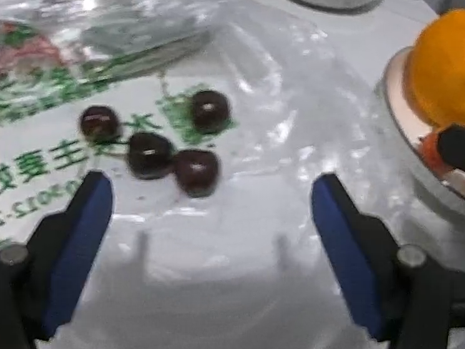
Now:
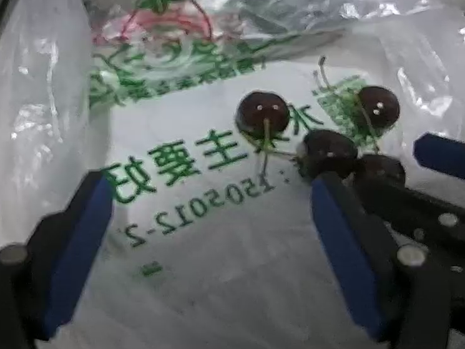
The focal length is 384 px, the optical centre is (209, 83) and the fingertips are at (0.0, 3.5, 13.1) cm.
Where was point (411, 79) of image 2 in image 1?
[247, 81]
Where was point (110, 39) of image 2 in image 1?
out of view
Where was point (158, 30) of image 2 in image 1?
[24, 62]
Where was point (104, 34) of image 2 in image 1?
out of view
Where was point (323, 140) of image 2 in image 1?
[143, 141]
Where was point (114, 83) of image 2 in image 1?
out of view
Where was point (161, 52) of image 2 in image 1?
[27, 79]
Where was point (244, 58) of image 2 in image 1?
[98, 79]
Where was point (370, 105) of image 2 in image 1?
[198, 107]
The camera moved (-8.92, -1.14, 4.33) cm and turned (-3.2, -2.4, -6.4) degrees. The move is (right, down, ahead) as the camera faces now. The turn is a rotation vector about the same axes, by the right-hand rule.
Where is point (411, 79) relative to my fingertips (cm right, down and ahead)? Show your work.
In image 1: (247, 81)
Lens distortion: too large to triangulate
Depth by eye ≈ 21.9 cm
Right of the camera ≈ 12.8 cm
Down from the camera ≈ -0.3 cm
Offset = (right, down, depth) - fingertips = (12.8, -0.3, 21.9) - (0.0, 3.5, 13.1) = (12.8, -3.8, 8.8) cm
Would the fingertips close on that exact spot? no
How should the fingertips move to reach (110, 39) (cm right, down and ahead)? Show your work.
In image 1: out of view, so can't triangulate
Depth by eye ≈ 20.3 cm
Right of the camera ≈ -5.4 cm
Down from the camera ≈ -2.4 cm
Offset = (right, down, depth) - fingertips = (-5.4, -2.4, 20.3) - (0.0, 3.5, 13.1) = (-5.4, -5.9, 7.2) cm
Would the fingertips close on that exact spot? no
